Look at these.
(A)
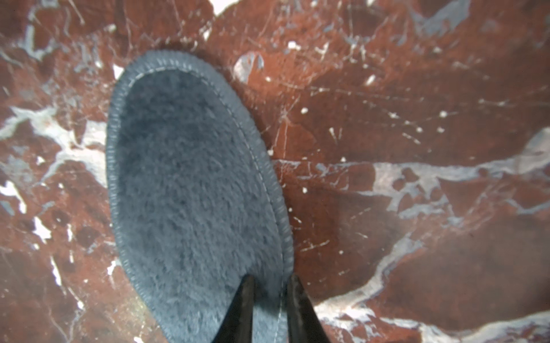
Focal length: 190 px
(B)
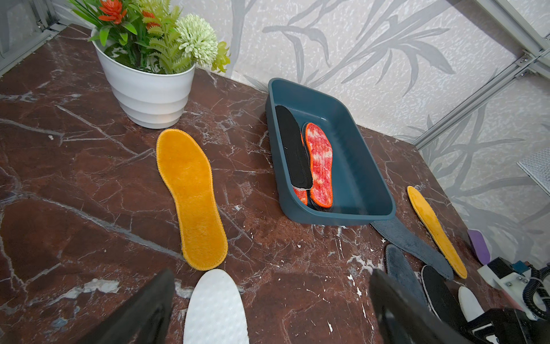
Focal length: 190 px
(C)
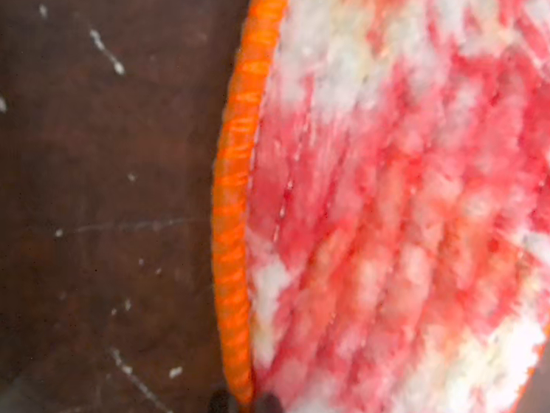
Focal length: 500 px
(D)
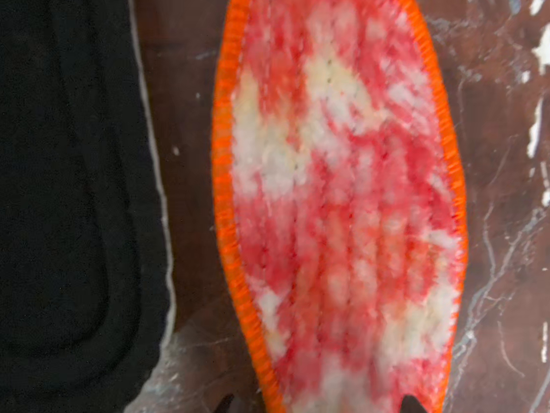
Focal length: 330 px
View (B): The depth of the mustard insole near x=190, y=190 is 30.4 centimetres.
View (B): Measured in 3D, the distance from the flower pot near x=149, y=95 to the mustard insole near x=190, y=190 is 14.2 centimetres.
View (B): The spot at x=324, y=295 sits 30.4 centimetres from the camera.
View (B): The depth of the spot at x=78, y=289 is 20.2 centimetres.
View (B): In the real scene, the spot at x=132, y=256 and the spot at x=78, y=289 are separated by 5.1 centimetres, point to point.
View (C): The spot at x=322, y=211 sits 8.9 centimetres from the camera.
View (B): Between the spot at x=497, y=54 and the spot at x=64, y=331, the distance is 106.3 centimetres.
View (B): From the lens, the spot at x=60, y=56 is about 34.9 centimetres away.
